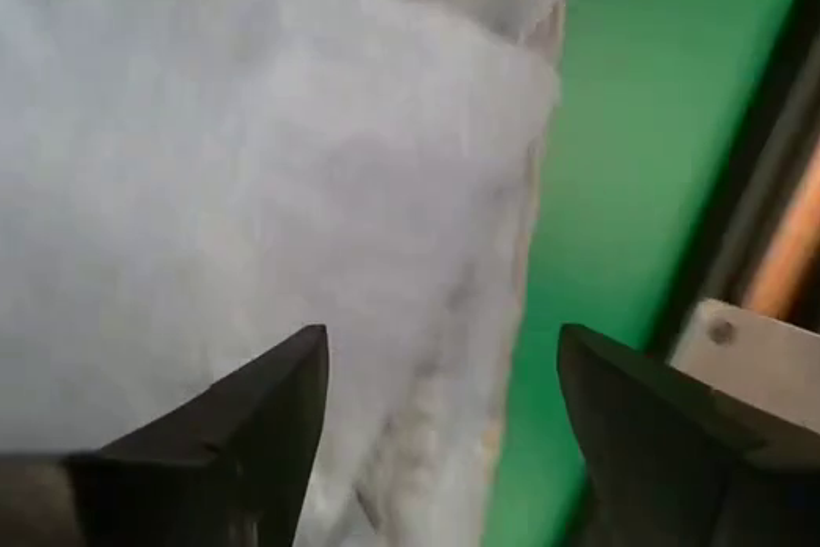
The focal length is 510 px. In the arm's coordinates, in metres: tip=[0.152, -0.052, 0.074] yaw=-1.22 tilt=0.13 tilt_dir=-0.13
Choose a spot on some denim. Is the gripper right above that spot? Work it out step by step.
Denim: pixel (183, 186)
Going straight down, the gripper lands at: (416, 263)
Offset right in the picture ≈ -0.081 m
Offset up in the picture ≈ 0.029 m
Picture right, in the arm's axes = (cos(yaw), sin(yaw)) = (cos(-1.22), sin(-1.22)) = (0.344, -0.939)
Picture up, in the arm's axes = (-sin(yaw), cos(yaw)) = (0.939, 0.344)
Move = offset right × picture right + offset up × picture up = -0.081 × (0.344, -0.939) + 0.029 × (0.939, 0.344) = (-0.001, 0.086) m
Goal = tip + move = (0.152, -0.052) + (-0.001, 0.086) = (0.151, 0.034) m
Length of the move = √((-0.001)² + 0.086²) = 0.086 m
Lined up (within 0.02 m)? 0.086 ≥ 0.02, so no
